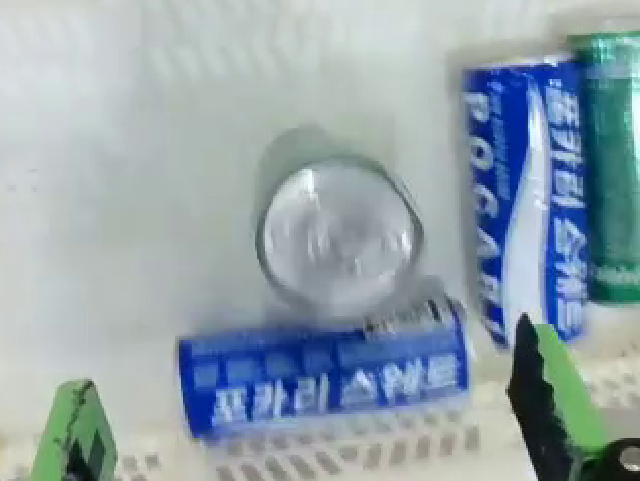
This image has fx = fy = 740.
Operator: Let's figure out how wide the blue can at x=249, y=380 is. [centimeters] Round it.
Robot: 4 centimetres
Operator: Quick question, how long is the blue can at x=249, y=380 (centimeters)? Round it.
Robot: 13 centimetres
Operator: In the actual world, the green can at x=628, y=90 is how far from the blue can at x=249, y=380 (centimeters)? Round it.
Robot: 21 centimetres
